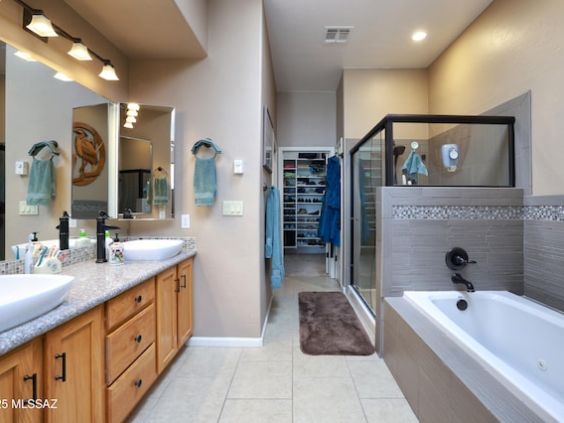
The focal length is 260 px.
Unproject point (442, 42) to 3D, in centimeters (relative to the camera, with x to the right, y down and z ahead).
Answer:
(175, -184, 279)

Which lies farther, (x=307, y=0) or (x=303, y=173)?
(x=303, y=173)

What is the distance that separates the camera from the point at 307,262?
5150 mm

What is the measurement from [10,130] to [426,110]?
12.7ft

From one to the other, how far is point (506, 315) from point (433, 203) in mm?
888

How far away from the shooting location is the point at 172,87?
2226 millimetres

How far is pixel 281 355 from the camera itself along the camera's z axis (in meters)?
2.05

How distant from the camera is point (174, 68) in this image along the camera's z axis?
87.6 inches

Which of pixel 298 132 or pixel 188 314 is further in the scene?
pixel 298 132

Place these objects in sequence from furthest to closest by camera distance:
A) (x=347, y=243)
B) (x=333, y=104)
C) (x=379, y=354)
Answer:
1. (x=333, y=104)
2. (x=347, y=243)
3. (x=379, y=354)

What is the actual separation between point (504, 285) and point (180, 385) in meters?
2.46

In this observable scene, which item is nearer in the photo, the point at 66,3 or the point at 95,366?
the point at 95,366

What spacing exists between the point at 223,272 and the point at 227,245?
0.22 meters

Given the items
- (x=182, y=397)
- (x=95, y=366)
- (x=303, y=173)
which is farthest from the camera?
(x=303, y=173)

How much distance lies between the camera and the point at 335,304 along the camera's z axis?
3073 millimetres

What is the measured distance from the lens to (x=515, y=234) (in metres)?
1.96

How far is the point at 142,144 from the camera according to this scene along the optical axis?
217 cm

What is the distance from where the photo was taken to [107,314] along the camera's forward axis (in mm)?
1216

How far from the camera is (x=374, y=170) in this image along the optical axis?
2.48 meters

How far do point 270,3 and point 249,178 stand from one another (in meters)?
1.59

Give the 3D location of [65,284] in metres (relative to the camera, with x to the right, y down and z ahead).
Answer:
(-0.79, 0.27, 0.98)

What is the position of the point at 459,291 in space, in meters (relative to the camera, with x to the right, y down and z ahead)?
(1.36, 0.61, 1.96)

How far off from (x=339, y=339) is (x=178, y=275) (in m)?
1.46
